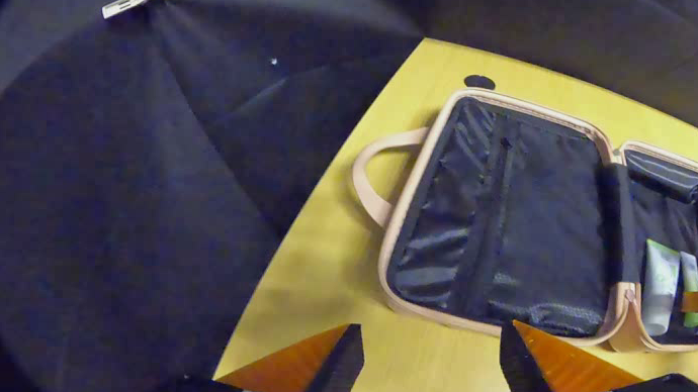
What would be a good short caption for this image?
Open pink case on a wooden table
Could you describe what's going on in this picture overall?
A small pink case with a dark lining lies open on a yellowish wooden tabletop, with a couple of tubes tucked into its right-hand side. Dark fabric surrounds the table, and two orange-and-black gripper fingers poke in from the bottom edge.
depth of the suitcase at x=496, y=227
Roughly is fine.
About 29 centimeters.
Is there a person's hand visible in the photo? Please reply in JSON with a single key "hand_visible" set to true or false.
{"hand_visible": false}
